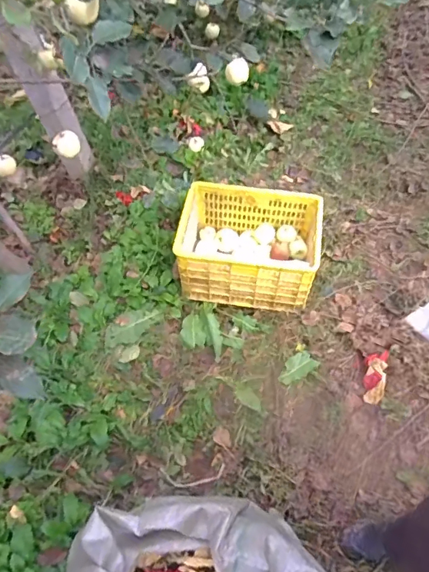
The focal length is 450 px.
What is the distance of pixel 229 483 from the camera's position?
4.373 feet

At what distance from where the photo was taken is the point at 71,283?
1.695 m

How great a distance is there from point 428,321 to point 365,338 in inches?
32.37

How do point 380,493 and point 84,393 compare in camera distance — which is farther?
point 84,393

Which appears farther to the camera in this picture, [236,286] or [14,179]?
[14,179]

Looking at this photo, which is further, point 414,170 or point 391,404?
point 414,170

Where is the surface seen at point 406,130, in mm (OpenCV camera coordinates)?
(886, -720, 2065)

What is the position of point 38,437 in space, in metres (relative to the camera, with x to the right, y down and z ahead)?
(-0.523, 0.448, 1.362)

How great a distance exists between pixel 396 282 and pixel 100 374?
1085 mm

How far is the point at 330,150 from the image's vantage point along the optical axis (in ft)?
6.871

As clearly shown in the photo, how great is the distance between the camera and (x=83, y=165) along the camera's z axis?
209.5 cm

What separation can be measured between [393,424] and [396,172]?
3.677 ft

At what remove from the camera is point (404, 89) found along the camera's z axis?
2235 mm

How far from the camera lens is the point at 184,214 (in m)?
1.611

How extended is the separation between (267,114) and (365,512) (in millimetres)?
1706

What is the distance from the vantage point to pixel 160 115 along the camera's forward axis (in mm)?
2284

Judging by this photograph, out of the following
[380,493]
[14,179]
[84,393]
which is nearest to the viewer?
[380,493]

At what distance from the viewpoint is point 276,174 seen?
6.676 feet

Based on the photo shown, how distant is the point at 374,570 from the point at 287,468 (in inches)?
12.92

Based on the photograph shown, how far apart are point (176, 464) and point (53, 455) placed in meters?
0.359

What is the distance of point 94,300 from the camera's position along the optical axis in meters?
1.607

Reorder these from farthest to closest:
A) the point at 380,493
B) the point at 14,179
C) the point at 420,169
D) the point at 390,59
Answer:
the point at 390,59 → the point at 14,179 → the point at 420,169 → the point at 380,493

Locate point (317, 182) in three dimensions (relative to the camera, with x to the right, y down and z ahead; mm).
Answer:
(459, -459, 1996)
